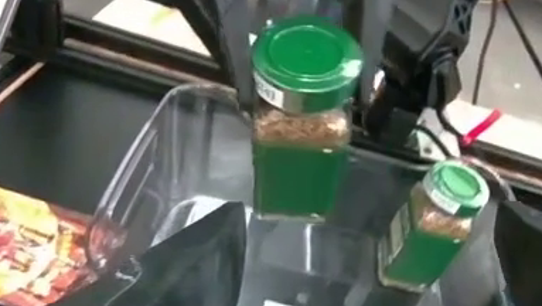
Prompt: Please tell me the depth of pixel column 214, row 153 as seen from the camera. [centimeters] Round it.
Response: 37 cm

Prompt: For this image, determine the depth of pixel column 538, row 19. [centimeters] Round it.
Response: 372 cm

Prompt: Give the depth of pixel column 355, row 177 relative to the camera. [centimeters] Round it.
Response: 37 cm

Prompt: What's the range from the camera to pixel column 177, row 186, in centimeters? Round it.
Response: 38 cm

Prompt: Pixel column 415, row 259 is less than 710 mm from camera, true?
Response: yep

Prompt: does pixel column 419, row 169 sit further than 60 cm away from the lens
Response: nope

